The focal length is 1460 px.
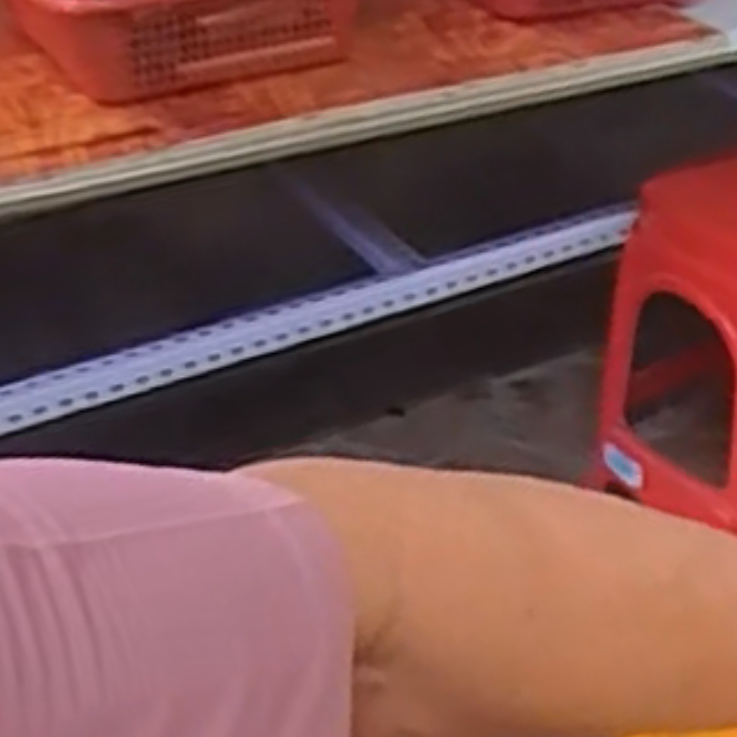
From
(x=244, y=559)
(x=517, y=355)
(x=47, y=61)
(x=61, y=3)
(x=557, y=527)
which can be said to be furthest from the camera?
(x=517, y=355)

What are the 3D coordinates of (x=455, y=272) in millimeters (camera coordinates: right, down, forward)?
(94, -104, 1565)

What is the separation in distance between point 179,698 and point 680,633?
0.180m

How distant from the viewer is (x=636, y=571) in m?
0.428

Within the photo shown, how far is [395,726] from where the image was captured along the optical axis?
417 millimetres

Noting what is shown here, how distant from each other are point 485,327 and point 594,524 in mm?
1566

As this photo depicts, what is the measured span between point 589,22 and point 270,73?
323 millimetres

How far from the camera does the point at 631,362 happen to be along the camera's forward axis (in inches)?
64.97

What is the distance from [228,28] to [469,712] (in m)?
0.871

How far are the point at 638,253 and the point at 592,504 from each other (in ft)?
3.669

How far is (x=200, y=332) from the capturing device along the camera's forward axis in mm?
1482

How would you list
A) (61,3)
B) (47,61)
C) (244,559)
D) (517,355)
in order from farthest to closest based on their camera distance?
(517,355) > (47,61) > (61,3) > (244,559)

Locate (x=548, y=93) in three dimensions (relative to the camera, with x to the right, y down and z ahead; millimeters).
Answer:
(158, -242, 1262)

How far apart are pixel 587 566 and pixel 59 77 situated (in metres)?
0.947

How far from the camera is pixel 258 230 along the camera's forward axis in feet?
6.237

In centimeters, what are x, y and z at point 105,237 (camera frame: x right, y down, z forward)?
(-33.8, -17.1, 192.3)

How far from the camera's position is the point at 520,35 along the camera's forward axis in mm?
1310

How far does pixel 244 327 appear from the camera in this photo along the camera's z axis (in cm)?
149.4

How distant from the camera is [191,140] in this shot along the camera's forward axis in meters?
1.124

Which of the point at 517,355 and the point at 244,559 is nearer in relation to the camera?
the point at 244,559

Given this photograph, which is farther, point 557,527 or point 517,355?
point 517,355

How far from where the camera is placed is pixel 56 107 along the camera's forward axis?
121.6 cm
